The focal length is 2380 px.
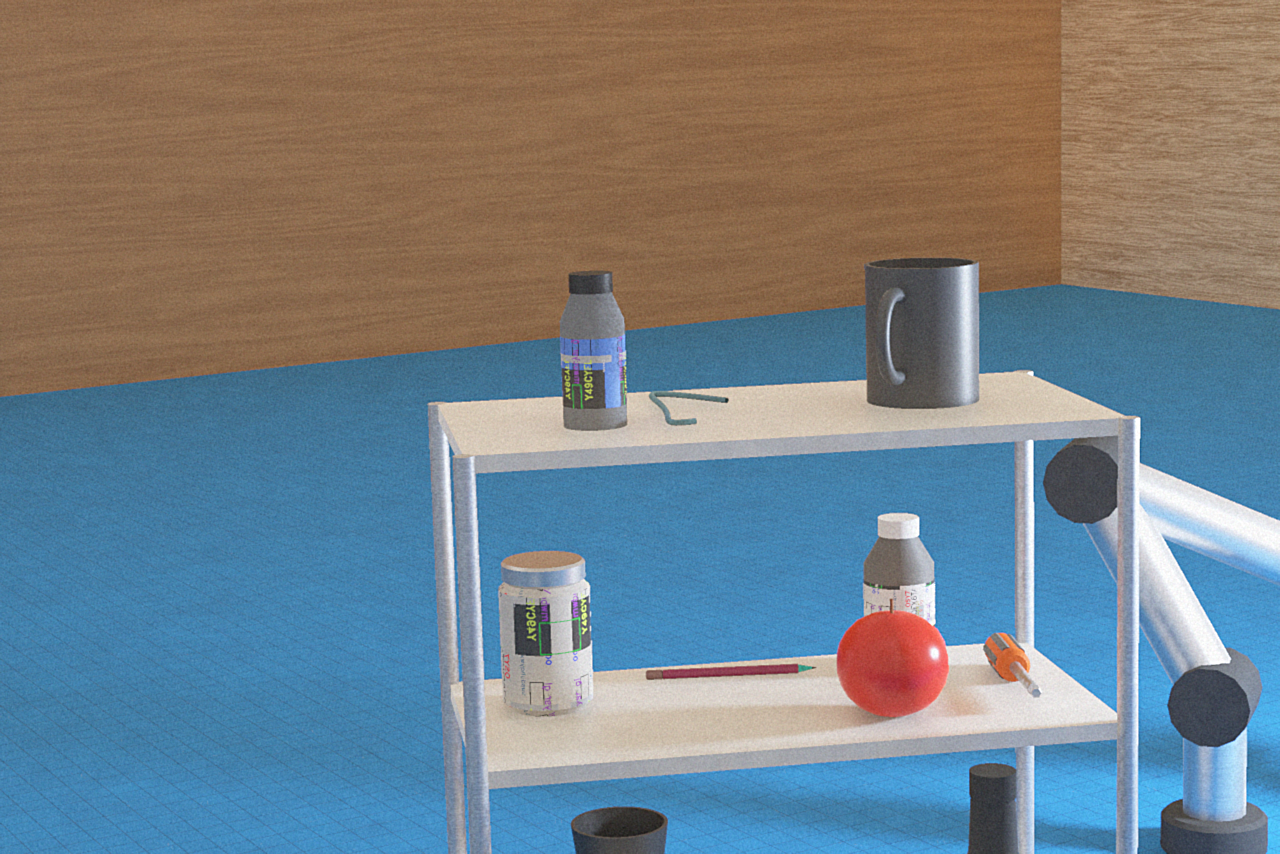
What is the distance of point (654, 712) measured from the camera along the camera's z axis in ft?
5.55

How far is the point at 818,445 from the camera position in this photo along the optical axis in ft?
5.15

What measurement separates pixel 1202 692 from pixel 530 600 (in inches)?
24.53

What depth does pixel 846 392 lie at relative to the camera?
5.723 feet

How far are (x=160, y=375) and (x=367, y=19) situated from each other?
34.97 inches

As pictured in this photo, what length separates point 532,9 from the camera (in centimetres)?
533.9

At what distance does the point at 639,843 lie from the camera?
184.7cm

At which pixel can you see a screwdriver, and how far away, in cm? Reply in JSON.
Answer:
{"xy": [1010, 661], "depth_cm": 173.3}

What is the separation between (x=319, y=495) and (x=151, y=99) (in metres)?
1.53

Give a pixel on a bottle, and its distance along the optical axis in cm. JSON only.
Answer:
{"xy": [593, 355], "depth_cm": 160.4}

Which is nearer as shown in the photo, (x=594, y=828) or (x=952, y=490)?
(x=594, y=828)

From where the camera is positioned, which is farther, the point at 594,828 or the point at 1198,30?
the point at 1198,30

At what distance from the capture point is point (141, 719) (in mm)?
2509

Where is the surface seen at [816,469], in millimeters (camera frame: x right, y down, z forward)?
(280, 68, 3783)

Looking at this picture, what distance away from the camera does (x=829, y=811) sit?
2.15 meters

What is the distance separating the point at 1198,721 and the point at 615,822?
491 mm

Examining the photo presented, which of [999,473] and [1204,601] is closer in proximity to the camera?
[1204,601]

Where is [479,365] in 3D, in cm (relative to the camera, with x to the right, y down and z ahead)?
(-34.2, -13.1, 506.7)

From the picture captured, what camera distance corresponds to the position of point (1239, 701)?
6.413ft
